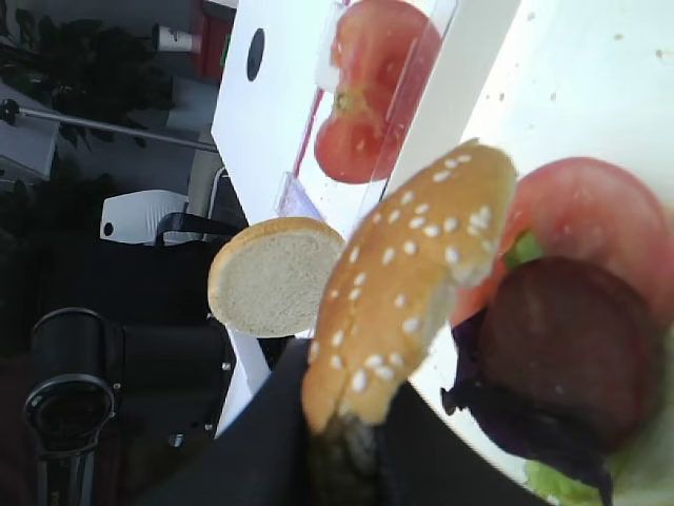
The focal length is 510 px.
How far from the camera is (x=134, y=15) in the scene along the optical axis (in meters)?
2.722

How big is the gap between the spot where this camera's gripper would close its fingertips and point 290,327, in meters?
0.206

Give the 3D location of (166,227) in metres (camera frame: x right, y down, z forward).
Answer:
(-0.546, -0.031, 1.627)

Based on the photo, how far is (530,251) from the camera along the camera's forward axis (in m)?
0.169

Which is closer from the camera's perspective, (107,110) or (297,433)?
(297,433)

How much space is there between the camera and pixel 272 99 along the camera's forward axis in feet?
1.676

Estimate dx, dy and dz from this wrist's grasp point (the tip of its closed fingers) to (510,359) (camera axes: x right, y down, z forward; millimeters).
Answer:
(53, 5, 40)

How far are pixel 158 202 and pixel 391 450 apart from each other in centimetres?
209.2

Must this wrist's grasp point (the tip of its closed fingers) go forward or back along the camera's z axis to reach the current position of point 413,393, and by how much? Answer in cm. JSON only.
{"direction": "back", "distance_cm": 2.8}

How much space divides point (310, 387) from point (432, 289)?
2.6 cm

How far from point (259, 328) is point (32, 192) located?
10.440 ft

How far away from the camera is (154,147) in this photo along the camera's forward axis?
3.128 metres

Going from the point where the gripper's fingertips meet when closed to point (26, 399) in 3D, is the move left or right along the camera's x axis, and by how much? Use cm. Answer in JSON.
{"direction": "left", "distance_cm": 22.6}

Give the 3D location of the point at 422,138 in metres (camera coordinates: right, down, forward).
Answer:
(0.039, -0.046, 0.241)

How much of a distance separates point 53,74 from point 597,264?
3.077 m

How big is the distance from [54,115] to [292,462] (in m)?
1.586

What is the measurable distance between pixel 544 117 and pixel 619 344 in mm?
101

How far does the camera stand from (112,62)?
2.750 m

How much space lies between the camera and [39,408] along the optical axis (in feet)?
1.234

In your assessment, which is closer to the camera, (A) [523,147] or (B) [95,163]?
(A) [523,147]

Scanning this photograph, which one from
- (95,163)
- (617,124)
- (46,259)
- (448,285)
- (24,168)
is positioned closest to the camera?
(448,285)

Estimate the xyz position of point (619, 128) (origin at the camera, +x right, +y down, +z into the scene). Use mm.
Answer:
(93, -36, 172)

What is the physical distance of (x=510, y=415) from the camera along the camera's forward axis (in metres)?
0.156

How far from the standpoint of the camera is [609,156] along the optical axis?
0.174 m

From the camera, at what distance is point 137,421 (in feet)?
1.444

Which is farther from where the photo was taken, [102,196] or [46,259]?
[102,196]

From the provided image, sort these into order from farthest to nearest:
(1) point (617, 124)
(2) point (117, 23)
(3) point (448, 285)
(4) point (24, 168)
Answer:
1. (2) point (117, 23)
2. (4) point (24, 168)
3. (1) point (617, 124)
4. (3) point (448, 285)
